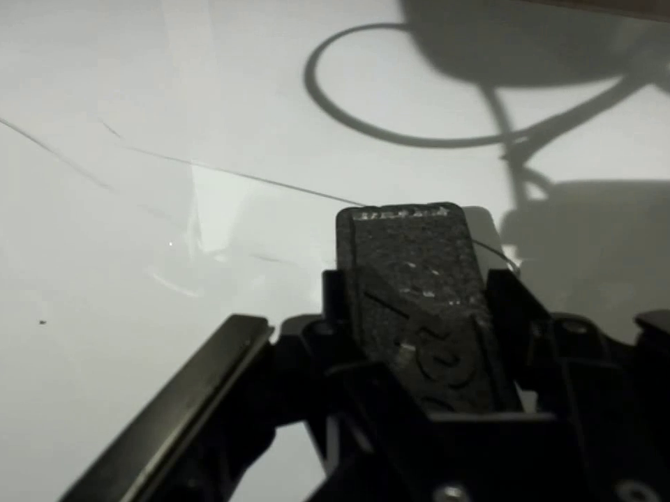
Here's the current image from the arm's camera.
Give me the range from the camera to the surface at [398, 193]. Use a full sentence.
In this image, the depth of the surface at [398, 193] is roughly 0.264 m.
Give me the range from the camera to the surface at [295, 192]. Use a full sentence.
In this image, the depth of the surface at [295, 192] is roughly 0.262 m.
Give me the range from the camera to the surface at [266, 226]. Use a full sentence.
In this image, the depth of the surface at [266, 226] is roughly 0.244 m.
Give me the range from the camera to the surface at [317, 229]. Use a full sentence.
In this image, the depth of the surface at [317, 229] is roughly 0.244 m.
